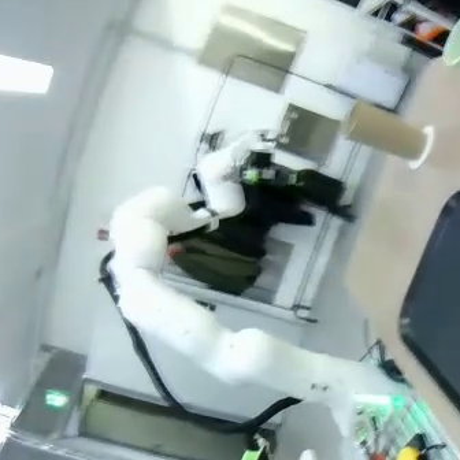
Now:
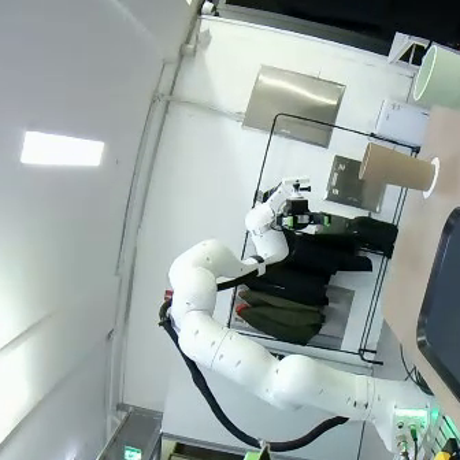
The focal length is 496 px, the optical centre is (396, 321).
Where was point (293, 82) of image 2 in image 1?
[254, 24]
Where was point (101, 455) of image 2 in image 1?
[24, 400]
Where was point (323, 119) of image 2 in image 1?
[281, 65]
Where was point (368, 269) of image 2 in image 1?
[310, 223]
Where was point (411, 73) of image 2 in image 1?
[377, 28]
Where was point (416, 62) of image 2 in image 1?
[385, 17]
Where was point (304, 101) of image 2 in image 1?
[263, 45]
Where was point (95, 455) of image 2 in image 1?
[16, 399]
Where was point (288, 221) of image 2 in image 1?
[251, 175]
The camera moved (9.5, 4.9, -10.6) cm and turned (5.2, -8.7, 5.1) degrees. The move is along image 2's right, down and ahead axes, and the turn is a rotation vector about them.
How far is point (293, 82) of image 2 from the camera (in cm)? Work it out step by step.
Same point in image 1: (254, 24)
Lens distortion: too large to triangulate
Depth by eye ≈ 397.1 cm
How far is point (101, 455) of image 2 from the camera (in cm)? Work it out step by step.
Same point in image 1: (24, 400)
Lens distortion: too large to triangulate
Depth by eye ≈ 391.8 cm
